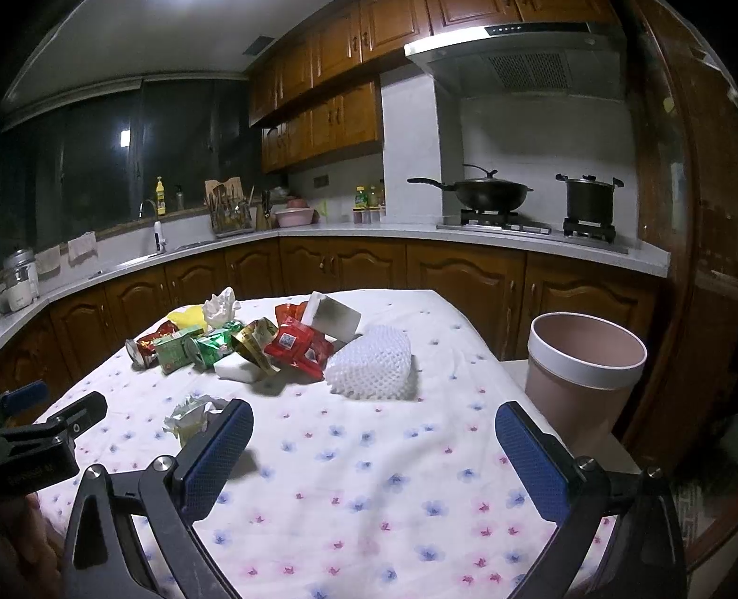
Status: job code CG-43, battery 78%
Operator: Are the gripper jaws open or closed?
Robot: open
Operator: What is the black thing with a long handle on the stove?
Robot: a wok with a lid
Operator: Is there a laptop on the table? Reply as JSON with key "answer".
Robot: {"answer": "no"}
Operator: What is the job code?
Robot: CG-43
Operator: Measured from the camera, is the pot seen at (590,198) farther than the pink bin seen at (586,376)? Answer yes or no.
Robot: Yes
